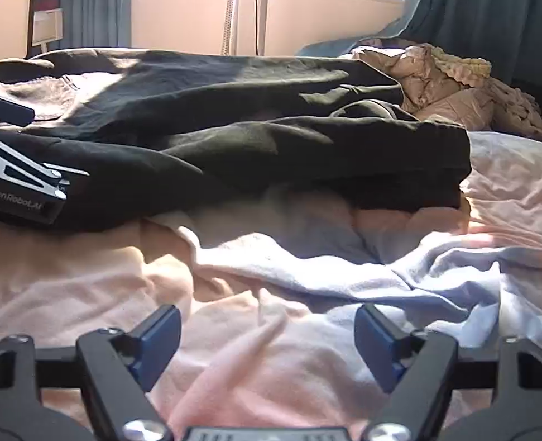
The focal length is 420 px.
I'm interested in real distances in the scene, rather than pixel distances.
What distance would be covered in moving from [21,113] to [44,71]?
12.12 inches

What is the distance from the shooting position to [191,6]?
5.428ft

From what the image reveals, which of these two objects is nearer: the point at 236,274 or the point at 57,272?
the point at 57,272

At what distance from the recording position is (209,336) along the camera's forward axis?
24.8 centimetres

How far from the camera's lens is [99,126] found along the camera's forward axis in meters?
0.408

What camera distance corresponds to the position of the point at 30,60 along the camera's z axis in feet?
1.732

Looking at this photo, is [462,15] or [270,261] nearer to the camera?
[270,261]

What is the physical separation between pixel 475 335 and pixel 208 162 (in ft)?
0.847

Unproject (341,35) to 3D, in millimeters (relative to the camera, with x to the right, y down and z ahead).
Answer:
(297, -775, 1617)

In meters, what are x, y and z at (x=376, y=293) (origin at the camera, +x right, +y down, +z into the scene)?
(0.077, 0.053, 0.294)

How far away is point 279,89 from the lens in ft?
1.588

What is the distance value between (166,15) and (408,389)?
1955 mm

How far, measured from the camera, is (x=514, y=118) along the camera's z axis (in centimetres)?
117.9

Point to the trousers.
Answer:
(219,122)

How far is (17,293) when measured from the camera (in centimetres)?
24.1

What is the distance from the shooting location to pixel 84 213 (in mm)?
307

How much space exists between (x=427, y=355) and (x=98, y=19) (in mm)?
2030

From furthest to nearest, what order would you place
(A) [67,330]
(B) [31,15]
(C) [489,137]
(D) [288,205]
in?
(B) [31,15]
(C) [489,137]
(D) [288,205]
(A) [67,330]
